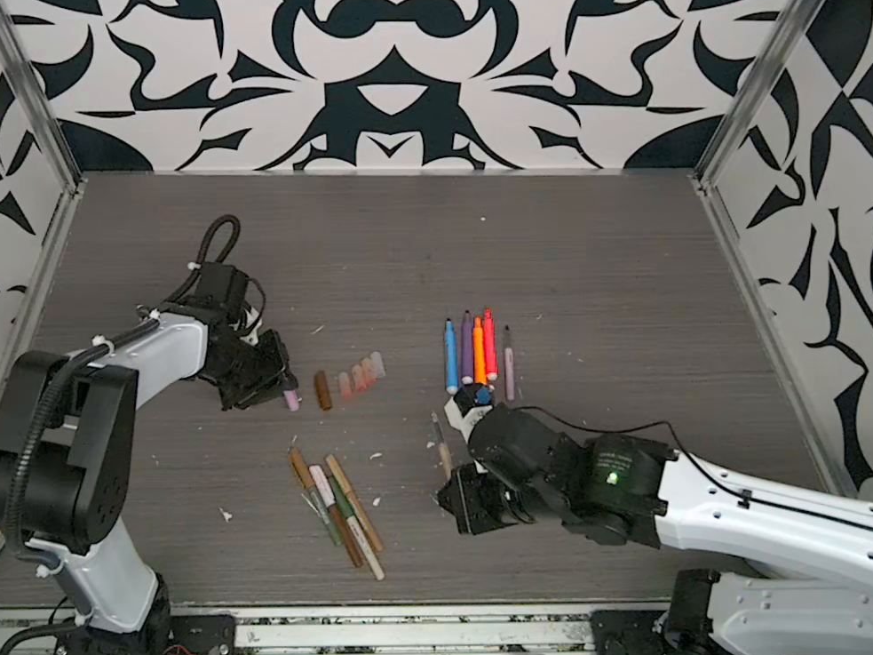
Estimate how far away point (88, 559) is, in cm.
53.3
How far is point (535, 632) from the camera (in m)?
0.768
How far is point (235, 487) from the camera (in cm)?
86.1
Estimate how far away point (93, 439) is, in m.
0.493
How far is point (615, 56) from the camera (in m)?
1.094
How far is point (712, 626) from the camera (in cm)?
62.9
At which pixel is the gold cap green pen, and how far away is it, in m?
(299, 467), 0.884 m
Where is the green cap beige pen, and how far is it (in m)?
(358, 531), 0.830 m
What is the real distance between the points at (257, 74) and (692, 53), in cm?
71.0
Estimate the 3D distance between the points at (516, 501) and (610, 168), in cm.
80.7
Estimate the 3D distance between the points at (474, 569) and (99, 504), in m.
0.504
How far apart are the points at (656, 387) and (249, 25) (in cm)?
82.3
